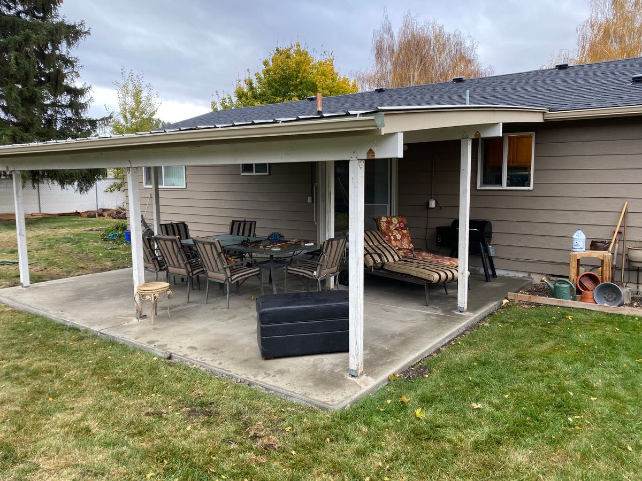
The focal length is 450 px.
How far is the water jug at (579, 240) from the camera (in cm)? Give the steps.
Endpoints: (579, 229), (578, 252)
Actual size ≈ 30.0 cm
Size in the image = √((579 - 578)² + (252 - 229)²) = 23 px
Depth = focal length × actual size / size in the image = 450 × 30.0 / 23 = 587.0 cm
